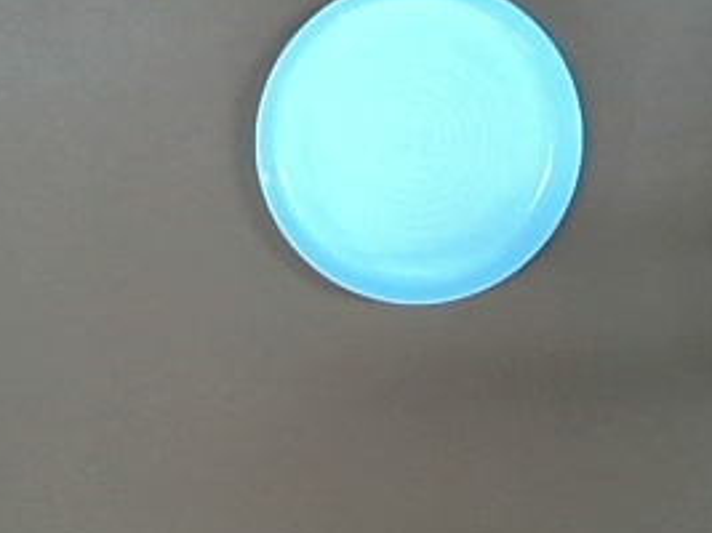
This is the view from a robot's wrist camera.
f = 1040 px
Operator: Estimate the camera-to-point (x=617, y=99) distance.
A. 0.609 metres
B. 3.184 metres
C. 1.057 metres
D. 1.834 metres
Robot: A
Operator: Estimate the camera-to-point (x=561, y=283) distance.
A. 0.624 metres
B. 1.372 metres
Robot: A
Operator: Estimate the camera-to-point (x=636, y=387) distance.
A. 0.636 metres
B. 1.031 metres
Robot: A
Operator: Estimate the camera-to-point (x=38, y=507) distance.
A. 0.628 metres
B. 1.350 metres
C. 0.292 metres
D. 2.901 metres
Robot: A
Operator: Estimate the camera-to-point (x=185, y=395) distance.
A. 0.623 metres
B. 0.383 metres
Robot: A
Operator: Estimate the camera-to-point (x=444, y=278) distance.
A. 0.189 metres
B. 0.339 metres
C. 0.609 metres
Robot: C
